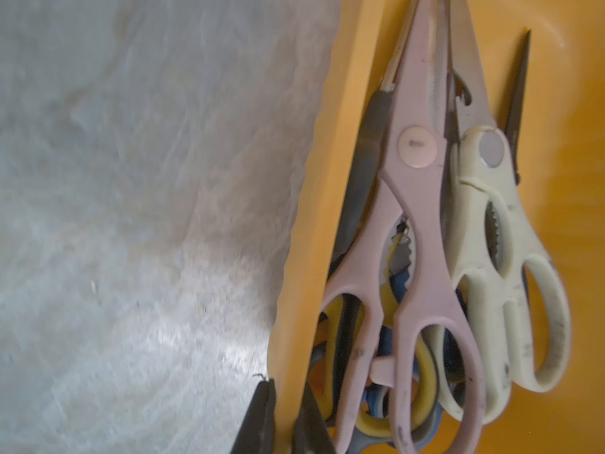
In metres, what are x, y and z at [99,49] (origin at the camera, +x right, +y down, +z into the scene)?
(-0.091, -0.074, 0.118)

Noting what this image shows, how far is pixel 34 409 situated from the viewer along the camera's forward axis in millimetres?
130

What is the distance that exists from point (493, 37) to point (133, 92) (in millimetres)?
186

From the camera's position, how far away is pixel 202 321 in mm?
142

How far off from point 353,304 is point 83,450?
0.17 metres

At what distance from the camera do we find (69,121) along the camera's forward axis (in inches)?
4.69

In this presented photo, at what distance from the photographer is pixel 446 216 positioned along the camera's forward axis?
128 millimetres

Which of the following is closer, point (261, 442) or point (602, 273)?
point (261, 442)

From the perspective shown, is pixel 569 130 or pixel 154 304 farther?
pixel 569 130

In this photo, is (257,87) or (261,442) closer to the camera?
(261,442)

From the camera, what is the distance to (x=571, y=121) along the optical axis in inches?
6.41

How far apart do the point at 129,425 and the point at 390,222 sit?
6.68 inches

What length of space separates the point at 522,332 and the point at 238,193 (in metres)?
0.15

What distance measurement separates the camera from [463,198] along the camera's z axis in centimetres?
12.5

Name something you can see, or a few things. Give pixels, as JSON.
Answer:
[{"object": "storage box", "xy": [333, 129]}]

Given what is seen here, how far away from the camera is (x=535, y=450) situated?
0.15 meters

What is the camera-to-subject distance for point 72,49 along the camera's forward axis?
0.12 metres

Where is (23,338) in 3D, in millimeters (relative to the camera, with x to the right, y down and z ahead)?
(-140, 52, 126)
